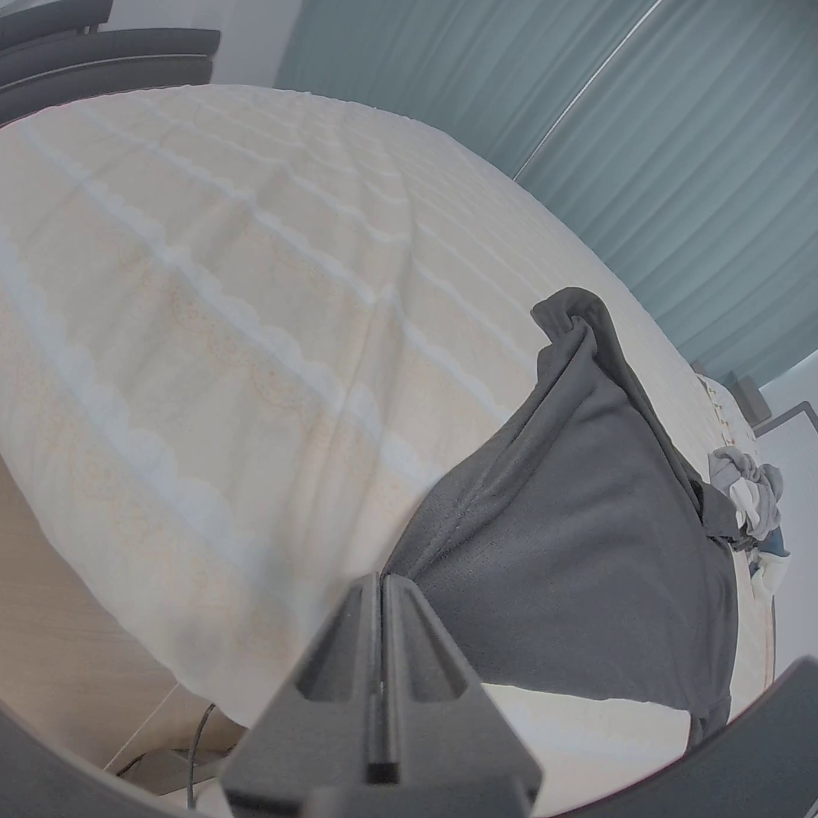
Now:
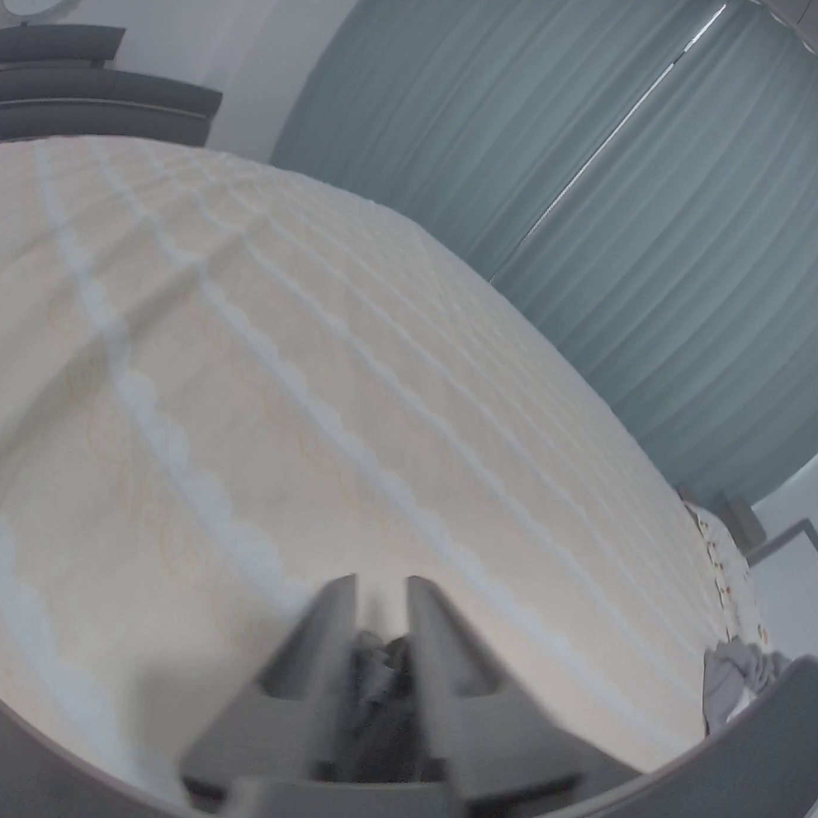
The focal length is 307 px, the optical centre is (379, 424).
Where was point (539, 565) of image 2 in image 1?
hidden
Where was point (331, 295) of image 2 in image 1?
[454, 196]
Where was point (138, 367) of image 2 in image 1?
[424, 222]
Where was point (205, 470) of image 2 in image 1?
[471, 259]
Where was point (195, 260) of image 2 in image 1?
[394, 175]
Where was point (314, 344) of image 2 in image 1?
[468, 220]
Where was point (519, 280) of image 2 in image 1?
[540, 177]
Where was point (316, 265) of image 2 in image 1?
[434, 177]
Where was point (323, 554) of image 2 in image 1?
[514, 290]
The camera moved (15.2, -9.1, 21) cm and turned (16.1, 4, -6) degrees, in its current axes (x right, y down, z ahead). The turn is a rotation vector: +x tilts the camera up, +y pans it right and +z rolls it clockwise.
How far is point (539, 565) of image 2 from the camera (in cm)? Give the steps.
Match in image 1: hidden, so can't triangulate
Depth by eye: about 18.4 cm
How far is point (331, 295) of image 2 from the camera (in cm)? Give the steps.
Match in image 1: (454, 196)
Lens distortion: too large to triangulate
Depth by eye: about 25.7 cm
